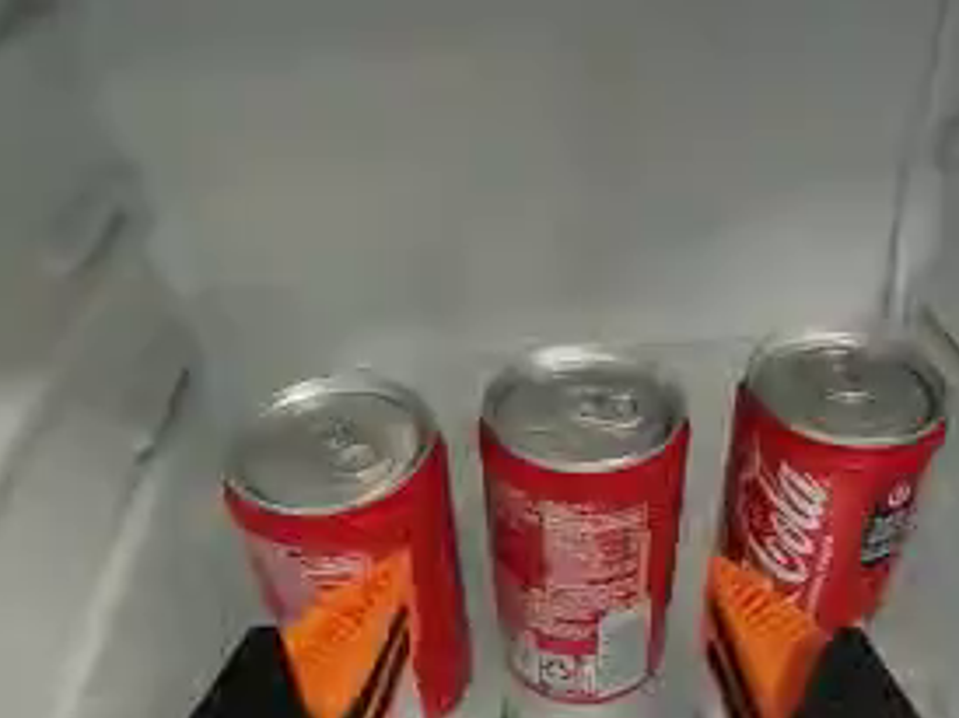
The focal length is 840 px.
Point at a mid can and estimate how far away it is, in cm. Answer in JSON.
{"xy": [582, 530], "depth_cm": 22.1}
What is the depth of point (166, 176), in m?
0.377
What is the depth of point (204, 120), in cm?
36.6
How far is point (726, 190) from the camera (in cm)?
41.1
